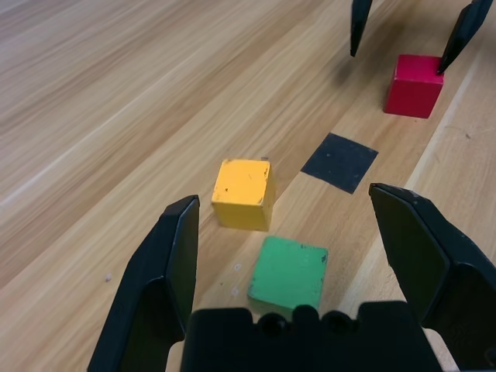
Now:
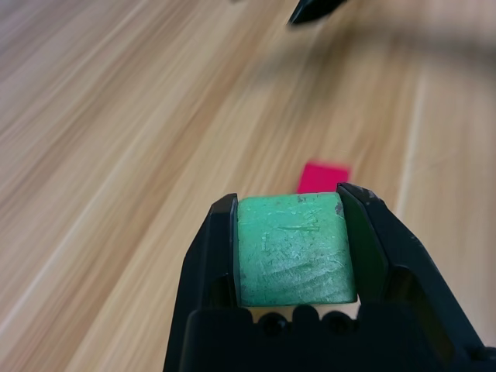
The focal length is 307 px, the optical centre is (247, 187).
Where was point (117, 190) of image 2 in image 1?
[147, 103]
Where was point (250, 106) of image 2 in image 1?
[293, 57]
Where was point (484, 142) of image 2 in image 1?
out of view
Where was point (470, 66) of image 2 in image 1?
out of view
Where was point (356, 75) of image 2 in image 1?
[406, 47]
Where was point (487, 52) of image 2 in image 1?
out of view
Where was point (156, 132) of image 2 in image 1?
[197, 63]
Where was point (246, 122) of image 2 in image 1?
[284, 68]
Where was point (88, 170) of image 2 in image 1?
[126, 82]
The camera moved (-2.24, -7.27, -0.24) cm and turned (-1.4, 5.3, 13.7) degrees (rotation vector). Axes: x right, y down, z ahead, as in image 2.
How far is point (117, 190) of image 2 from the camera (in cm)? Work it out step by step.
Same point in image 1: (147, 103)
Lens distortion: small
Corrected for the turn = (147, 103) rotated by (1.4, -5.3, -13.7) degrees = (95, 122)
Shift in y = 122 - 190 = -68 px
Pixels from centre = 122 - 187 = -65 px
Depth = (focal length · move down - pixels from centre · move ahead) / shift = (307 · (-7.27) - (-65) · (-0.24)) / (-68) = (-2231.89 - 15.6) / (-68) = -2247.49 / (-68) = 33.1 cm
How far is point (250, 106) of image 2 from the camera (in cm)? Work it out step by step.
Same point in image 1: (293, 57)
Lens distortion: small
Corrected for the turn = (293, 57) rotated by (1.4, -5.3, -13.7) degrees = (232, 45)
Shift in y = 45 - 106 = -61 px
Pixels from centre = 45 - 187 = -142 px
Depth = (focal length · move down - pixels from centre · move ahead) / shift = (307 · (-7.27) - (-142) · (-0.24)) / (-61) = (-2231.89 - 34.08) / (-61) = -2265.97 / (-61) = 37.1 cm
